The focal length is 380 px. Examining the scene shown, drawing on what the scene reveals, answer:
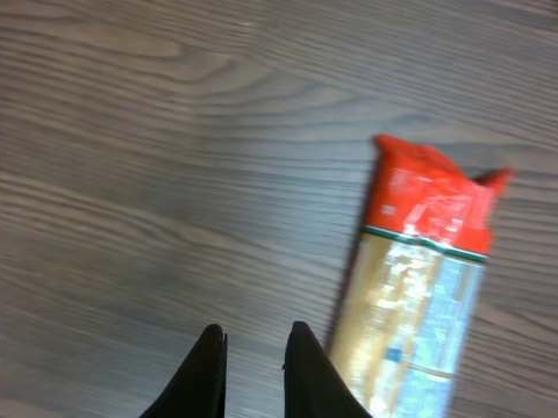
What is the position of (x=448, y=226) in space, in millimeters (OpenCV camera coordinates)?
(108, 12, 250)

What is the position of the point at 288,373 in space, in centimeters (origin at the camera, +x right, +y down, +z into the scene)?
(0.2, 3.0, 6.9)

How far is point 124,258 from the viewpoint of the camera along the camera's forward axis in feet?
0.878

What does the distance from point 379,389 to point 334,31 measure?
251mm

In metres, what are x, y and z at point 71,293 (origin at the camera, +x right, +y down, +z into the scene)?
(-0.152, 0.062, 0.265)

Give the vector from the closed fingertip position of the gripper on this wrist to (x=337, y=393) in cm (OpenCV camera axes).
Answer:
(1.8, -0.4, -3.2)

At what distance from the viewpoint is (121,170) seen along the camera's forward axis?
0.267 meters

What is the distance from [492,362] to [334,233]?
15.2cm

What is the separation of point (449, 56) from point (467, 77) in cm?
2.1

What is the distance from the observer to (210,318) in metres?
0.273

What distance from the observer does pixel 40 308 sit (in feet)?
0.862

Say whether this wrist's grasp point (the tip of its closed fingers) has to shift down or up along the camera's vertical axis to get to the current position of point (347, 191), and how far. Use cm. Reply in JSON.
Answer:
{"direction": "up", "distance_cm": 4.7}

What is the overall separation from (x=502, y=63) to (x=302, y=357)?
30.0cm

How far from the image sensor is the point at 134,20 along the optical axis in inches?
10.50

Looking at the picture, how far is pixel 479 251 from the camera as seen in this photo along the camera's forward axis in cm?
25.4

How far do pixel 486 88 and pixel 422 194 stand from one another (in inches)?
4.15

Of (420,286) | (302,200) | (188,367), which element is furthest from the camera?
(302,200)

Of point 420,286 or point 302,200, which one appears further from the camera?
point 302,200

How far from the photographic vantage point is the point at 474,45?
287 mm

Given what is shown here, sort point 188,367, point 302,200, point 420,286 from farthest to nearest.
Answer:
point 302,200 > point 420,286 > point 188,367

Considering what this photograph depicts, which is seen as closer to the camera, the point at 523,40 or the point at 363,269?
the point at 363,269

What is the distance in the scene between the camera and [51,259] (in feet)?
0.863

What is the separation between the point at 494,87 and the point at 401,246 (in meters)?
0.144

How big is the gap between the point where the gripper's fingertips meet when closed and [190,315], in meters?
0.191

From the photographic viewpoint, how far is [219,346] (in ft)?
0.261

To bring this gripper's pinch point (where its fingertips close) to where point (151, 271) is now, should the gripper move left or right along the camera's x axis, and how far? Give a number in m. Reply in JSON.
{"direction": "left", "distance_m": 0.085}
